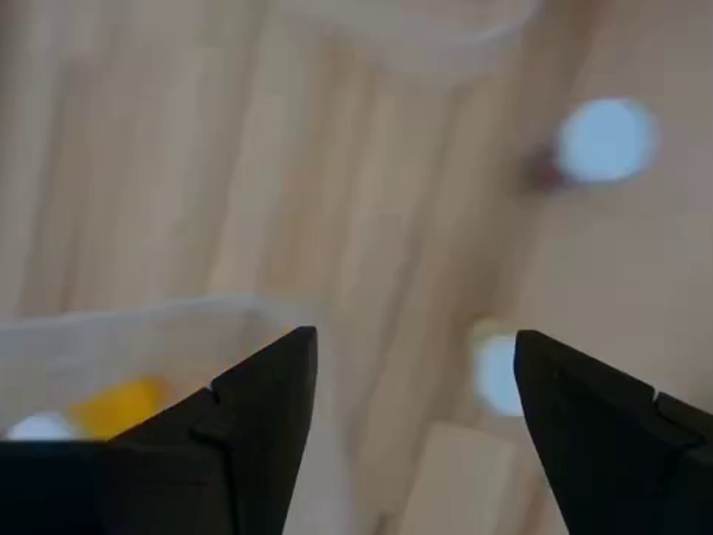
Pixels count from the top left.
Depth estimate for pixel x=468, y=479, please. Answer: Somewhere near 22.3 cm.
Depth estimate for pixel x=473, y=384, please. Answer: Somewhere near 22.1 cm.
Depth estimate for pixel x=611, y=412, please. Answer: Somewhere near 6.8 cm.
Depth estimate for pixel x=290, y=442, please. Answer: Somewhere near 8.5 cm.
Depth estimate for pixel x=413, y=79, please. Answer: Somewhere near 21.7 cm.
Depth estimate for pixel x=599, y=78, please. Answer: Somewhere near 20.9 cm.
